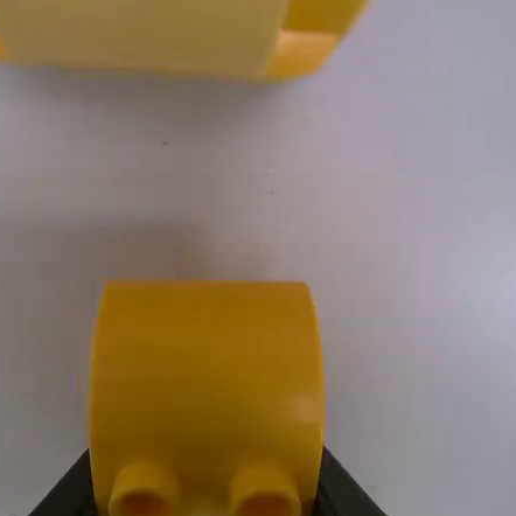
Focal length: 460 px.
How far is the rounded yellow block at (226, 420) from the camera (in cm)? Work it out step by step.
Physical size ≈ 3.4 cm
Opposite edges: (89, 420), (323, 420)
Apparent size = 323 - 89 = 234 px
Distance from the camera = focal length · physical size / apparent size = 460 · 3.4 / 234 = 6.7 cm
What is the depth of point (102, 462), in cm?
6.5
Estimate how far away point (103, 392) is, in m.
0.065
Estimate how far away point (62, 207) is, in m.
0.086
